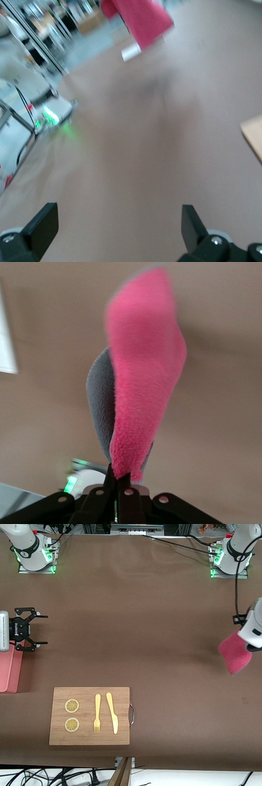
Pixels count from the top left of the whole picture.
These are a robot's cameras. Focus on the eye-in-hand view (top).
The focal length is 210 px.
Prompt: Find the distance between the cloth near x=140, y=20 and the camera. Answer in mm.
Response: 594 mm

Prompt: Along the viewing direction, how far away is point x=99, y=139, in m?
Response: 0.738 m

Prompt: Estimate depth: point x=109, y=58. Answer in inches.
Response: 51.1 in

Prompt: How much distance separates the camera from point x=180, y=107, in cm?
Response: 63.7 cm

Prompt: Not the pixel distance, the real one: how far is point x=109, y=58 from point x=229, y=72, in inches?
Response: 32.8 in

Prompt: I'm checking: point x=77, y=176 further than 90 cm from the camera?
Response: No

